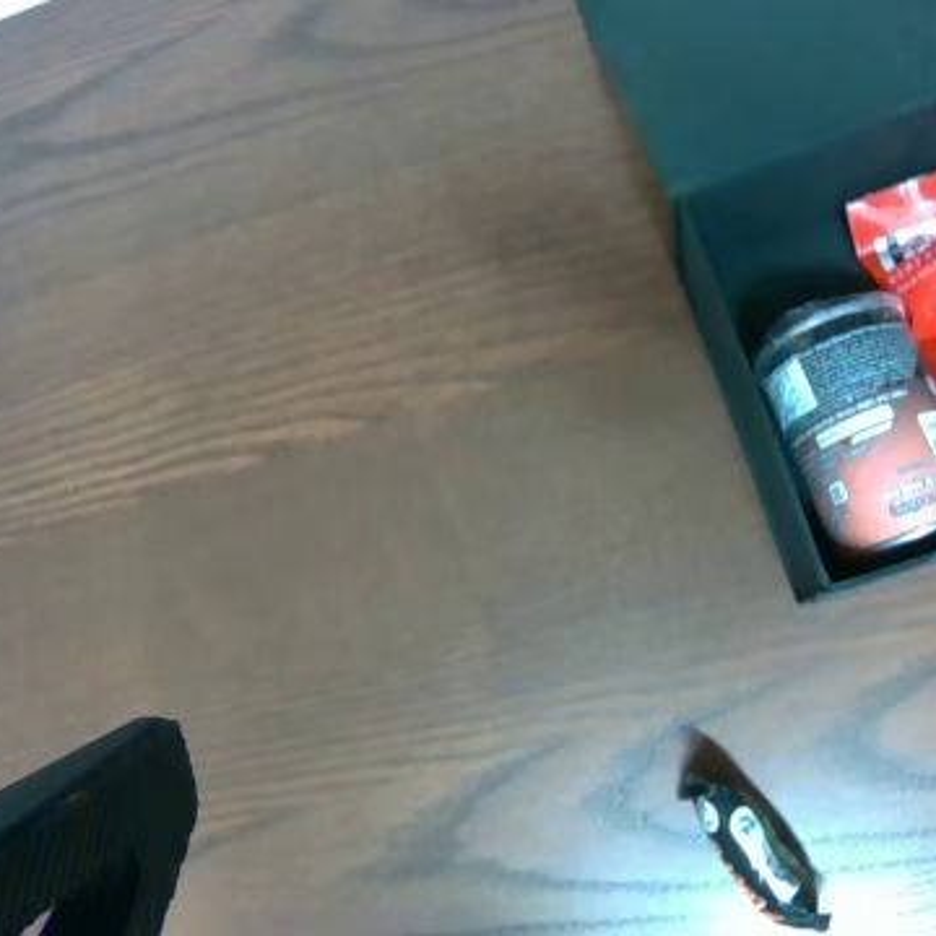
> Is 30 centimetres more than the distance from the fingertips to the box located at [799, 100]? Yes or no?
no
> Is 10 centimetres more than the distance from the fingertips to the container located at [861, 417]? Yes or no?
no
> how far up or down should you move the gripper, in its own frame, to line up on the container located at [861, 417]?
down: 6.1 centimetres
